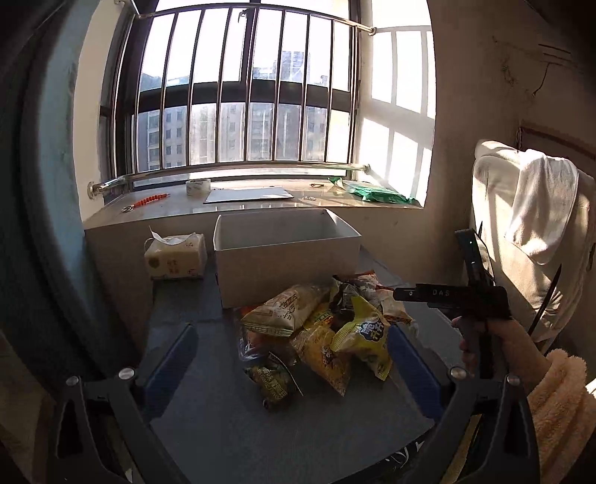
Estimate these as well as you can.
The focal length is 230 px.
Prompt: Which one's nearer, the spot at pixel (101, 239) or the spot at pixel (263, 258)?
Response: the spot at pixel (263, 258)

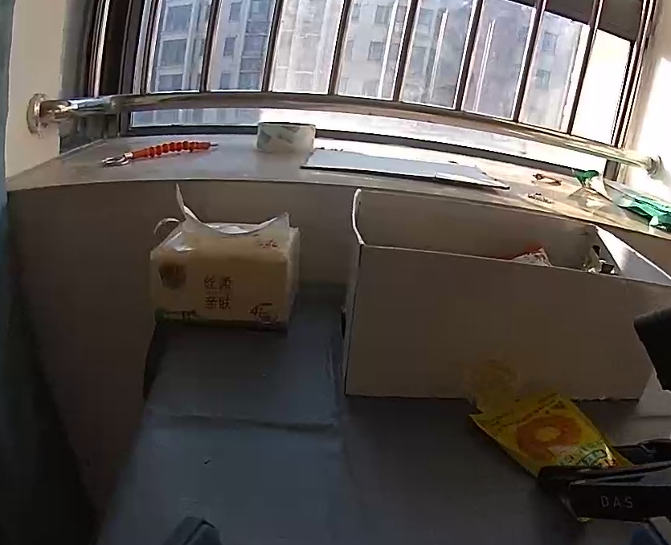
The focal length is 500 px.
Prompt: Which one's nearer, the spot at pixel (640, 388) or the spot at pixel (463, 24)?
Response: the spot at pixel (640, 388)

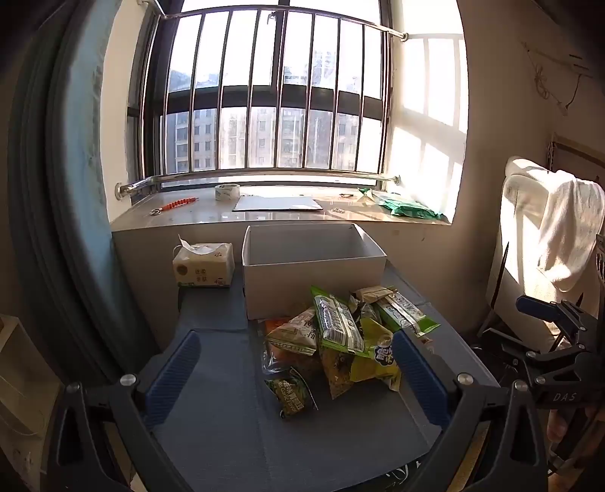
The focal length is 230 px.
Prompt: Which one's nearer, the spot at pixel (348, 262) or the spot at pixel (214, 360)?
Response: the spot at pixel (214, 360)

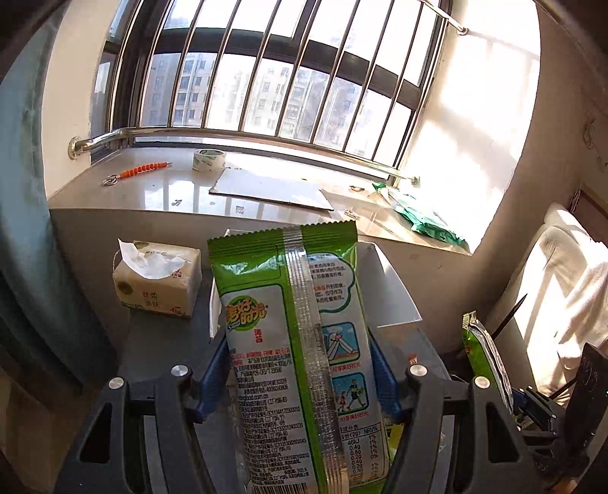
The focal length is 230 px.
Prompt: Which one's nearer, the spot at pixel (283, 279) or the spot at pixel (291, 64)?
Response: the spot at pixel (283, 279)

